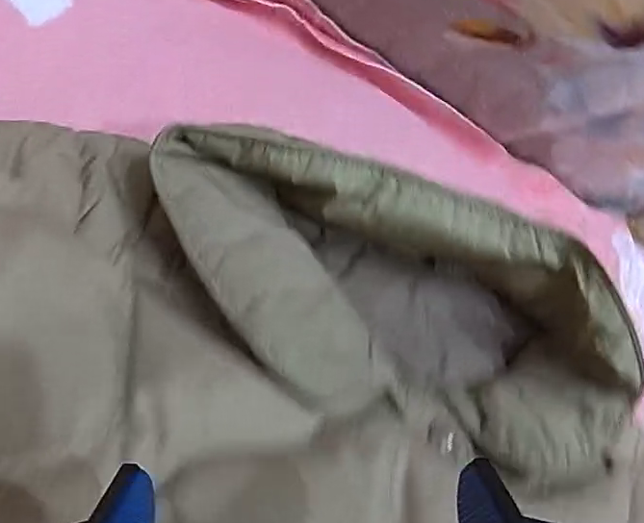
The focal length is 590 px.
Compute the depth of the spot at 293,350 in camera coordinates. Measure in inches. ~8.4 in
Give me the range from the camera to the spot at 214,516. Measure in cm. ~17.5 cm
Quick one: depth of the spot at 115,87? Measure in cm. ~28.8 cm
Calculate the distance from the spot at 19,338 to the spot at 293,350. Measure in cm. ~9.7 cm
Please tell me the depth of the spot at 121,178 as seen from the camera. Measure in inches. ~9.2 in
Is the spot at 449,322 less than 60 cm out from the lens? yes
